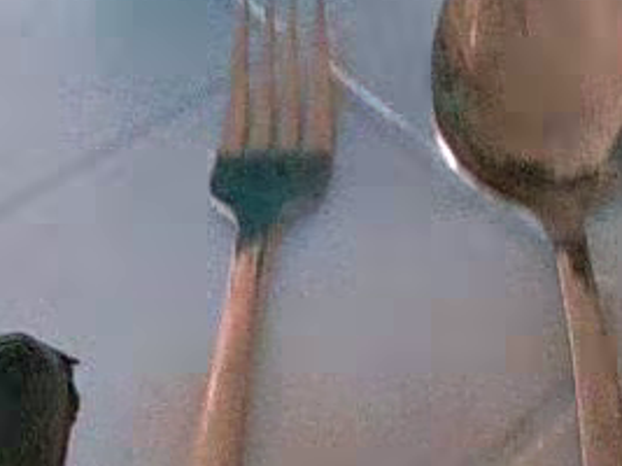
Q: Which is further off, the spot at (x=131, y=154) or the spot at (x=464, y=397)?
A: the spot at (x=131, y=154)
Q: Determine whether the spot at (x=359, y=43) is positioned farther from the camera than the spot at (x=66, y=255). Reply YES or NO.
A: YES
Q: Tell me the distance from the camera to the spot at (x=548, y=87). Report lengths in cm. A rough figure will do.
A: 16 cm
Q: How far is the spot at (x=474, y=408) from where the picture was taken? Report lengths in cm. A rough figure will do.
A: 13 cm
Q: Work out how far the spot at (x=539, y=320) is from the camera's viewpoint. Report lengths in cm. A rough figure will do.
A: 14 cm
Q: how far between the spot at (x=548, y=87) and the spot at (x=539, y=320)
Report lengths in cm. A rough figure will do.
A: 4 cm
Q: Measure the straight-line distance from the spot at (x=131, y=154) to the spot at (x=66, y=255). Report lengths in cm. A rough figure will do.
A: 3 cm
